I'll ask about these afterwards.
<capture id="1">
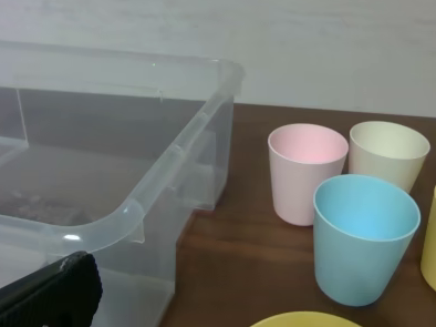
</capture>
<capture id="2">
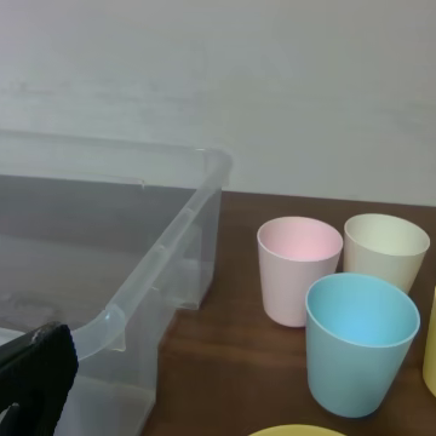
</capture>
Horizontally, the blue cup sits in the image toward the right.
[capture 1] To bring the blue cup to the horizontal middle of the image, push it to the left.
